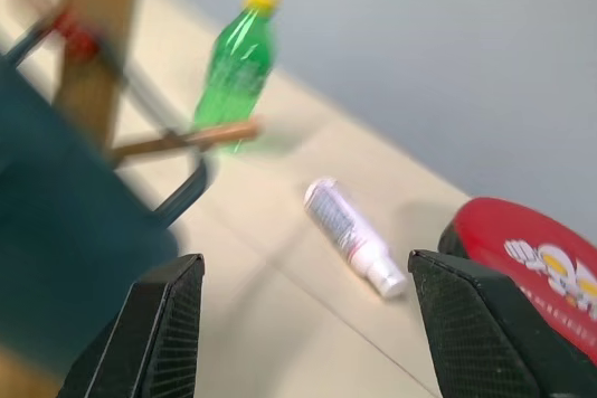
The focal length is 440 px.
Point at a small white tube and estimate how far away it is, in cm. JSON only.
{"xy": [363, 249], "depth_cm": 37.7}
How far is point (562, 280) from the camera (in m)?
0.385
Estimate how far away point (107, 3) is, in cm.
14.9
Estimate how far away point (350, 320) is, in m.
0.347
